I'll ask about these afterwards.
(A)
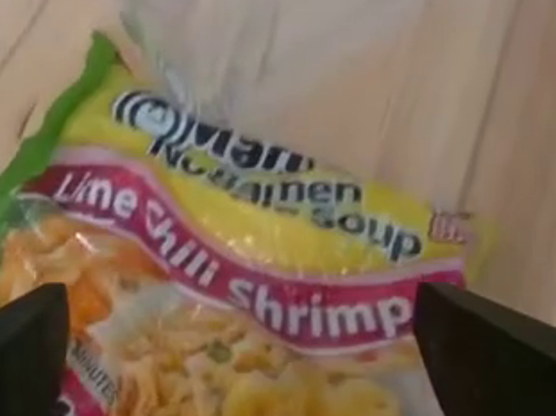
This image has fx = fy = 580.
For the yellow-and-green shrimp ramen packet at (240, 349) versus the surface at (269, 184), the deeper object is the surface at (269, 184).
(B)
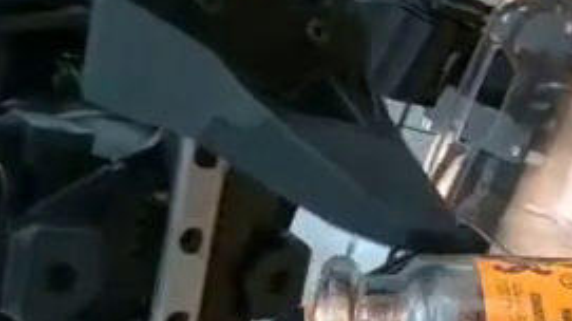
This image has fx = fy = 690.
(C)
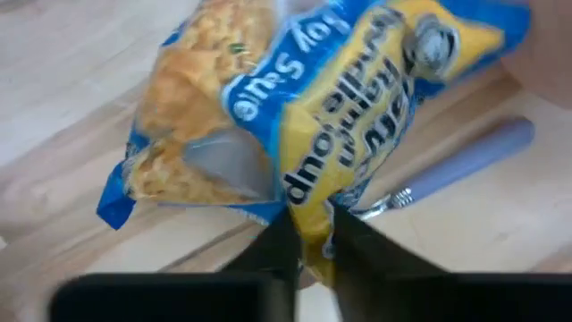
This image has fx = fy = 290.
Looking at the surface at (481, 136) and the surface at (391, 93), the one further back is the surface at (481, 136).
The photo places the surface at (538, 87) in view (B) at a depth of 0.535 m.
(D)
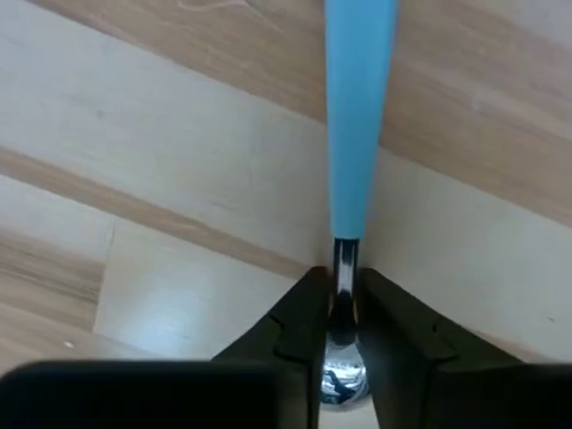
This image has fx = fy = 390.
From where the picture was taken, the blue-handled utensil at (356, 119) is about 0.082 m away.
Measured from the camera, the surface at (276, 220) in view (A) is 0.138 m away.
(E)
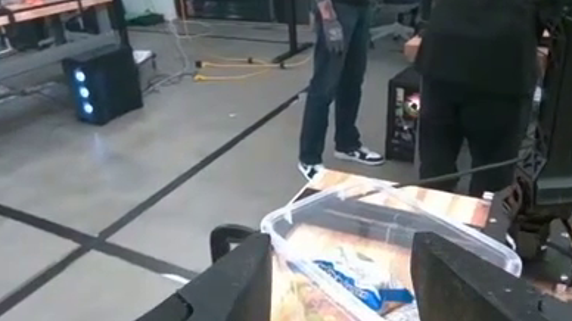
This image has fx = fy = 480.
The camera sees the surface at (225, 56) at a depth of 5.236 m.
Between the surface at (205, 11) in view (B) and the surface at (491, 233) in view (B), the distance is 0.481 m.
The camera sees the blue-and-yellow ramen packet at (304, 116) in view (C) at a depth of 0.081 m.
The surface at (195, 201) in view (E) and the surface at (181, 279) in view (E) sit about 0.670 m from each other.
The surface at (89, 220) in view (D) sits 0.108 m from the camera.
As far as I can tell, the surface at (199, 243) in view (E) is 2.293 m from the camera.
